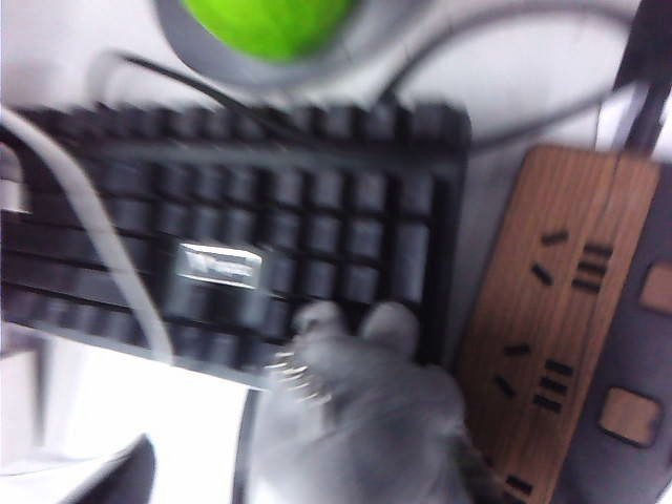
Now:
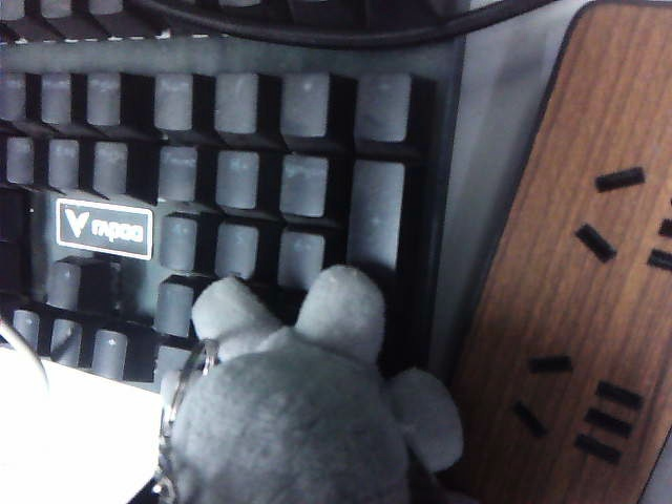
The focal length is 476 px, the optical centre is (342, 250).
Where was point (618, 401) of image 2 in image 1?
[558, 372]
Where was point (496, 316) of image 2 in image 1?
[484, 321]
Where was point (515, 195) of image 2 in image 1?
[495, 248]
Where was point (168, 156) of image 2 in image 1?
[279, 219]
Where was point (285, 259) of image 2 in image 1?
[352, 284]
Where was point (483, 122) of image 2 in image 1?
[478, 206]
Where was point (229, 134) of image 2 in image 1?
[323, 208]
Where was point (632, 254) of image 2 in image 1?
[563, 281]
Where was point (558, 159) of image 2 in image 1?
[519, 227]
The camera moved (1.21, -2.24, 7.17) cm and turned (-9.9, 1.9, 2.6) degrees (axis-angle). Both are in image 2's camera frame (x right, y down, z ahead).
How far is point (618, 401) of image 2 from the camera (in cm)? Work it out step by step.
In image 1: (558, 372)
Lens distortion: small
Corrected for the turn = (558, 372) rotated by (9.9, -1.9, -2.6) degrees = (537, 277)
Parallax in y = 277 − 401 = -124 px
Pixels from centre = 277 − 250 = 27 px
Depth = (focal length × move down − pixels from centre × move ahead) ÷ parallax = (476 × (-2.24) − 27 × 7.17) ÷ (-124) = (-1066.24 − 193.59) ÷ (-124) = -1259.83 ÷ (-124) = 10.2 cm
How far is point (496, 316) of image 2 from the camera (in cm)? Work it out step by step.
In image 1: (484, 321)
Lens distortion: small
Corrected for the turn = (484, 321) rotated by (9.9, -1.9, -2.6) degrees = (467, 232)
Parallax in y = 232 − 316 = -84 px
Pixels from centre = 232 − 250 = -18 px
Depth = (focal length × move down − pixels from centre × move ahead) ÷ parallax = (476 × (-2.24) − (-18) × 7.17) ÷ (-84) = (-1066.24 − (-129.06)) ÷ (-84) = -937.18 ÷ (-84) = 11.2 cm
